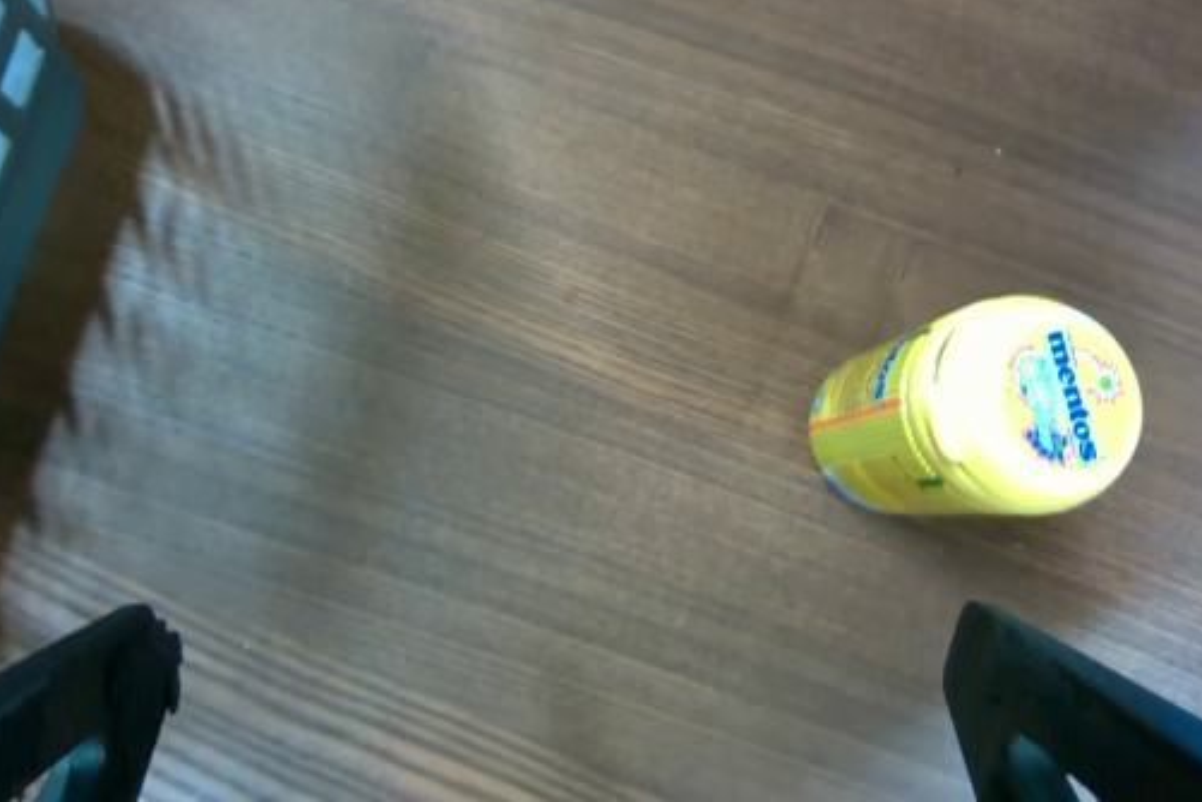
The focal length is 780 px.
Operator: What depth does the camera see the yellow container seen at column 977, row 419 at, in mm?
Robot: about 189 mm
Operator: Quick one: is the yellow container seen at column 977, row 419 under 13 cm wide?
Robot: yes
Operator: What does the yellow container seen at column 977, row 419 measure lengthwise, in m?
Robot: about 0.092 m
